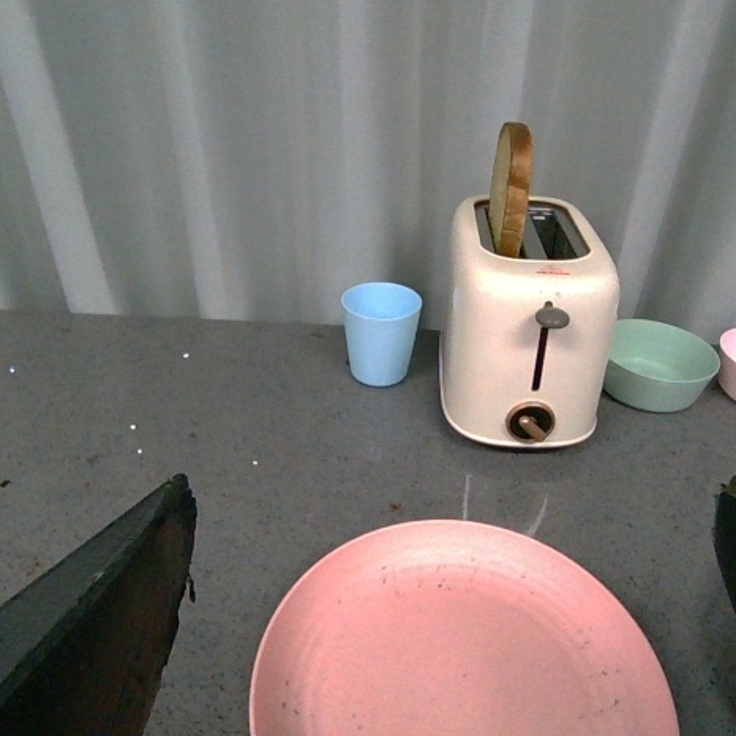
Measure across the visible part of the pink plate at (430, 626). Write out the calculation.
True size ~ 22.0 cm
Edges: (267, 628), (638, 628)
Size in the image = 638 - 267 = 371 px
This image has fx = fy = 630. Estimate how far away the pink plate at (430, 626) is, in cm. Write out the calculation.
Distance = focal length * true size / size in the image = 630 * 22.0 / 371 = 37.4 cm
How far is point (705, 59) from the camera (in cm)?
57.7
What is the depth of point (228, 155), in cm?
63.6
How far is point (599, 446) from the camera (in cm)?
56.2
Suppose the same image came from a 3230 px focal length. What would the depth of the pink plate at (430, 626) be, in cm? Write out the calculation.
Distance = focal length * true size / size in the image = 3230 * 22.0 / 371 = 191.5 cm
